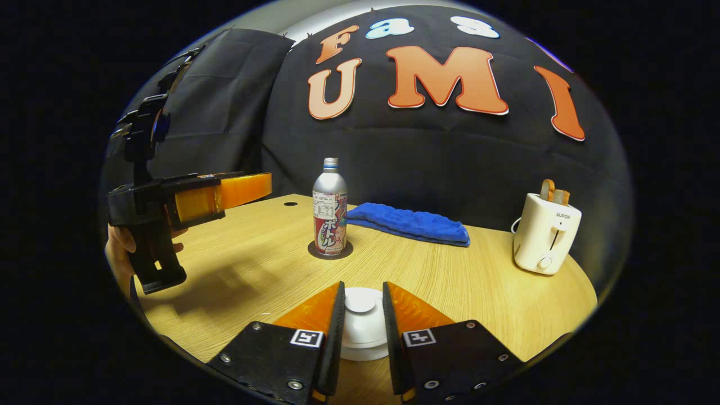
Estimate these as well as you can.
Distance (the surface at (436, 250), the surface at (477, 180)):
26.3 centimetres.
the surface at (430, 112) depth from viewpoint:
44.5 centimetres.
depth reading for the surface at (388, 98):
50.1 centimetres.
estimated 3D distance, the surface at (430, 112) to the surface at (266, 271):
61.9 centimetres.
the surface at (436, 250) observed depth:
38.3 centimetres.
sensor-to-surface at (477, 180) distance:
43.9 centimetres.
